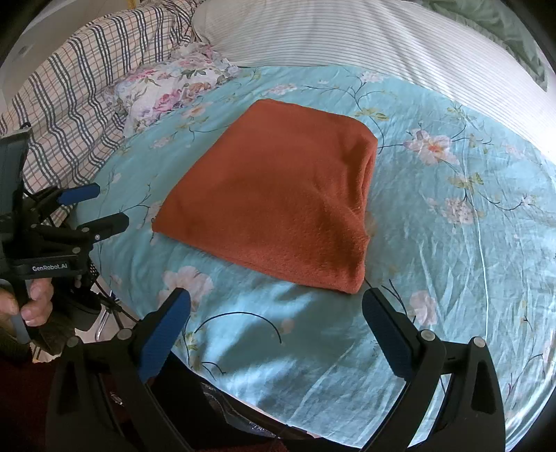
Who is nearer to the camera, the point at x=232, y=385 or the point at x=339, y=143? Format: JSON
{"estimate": "point at x=232, y=385"}
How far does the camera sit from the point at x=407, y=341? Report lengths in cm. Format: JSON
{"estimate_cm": 6.3}
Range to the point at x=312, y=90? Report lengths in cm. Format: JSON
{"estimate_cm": 42.9}
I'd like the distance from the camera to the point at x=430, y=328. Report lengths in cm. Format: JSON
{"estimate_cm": 13.0}
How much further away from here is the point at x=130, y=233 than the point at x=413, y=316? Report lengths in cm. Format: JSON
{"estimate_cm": 13.0}
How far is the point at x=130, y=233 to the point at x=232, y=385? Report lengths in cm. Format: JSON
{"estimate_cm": 25.4}
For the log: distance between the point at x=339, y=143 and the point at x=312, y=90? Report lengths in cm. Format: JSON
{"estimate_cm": 26.4}
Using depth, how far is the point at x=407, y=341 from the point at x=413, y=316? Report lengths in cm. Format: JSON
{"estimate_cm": 10.5}
